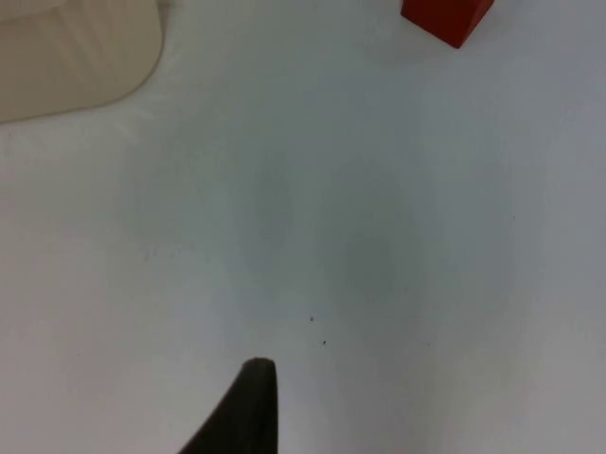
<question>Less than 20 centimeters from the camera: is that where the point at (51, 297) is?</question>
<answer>No.</answer>
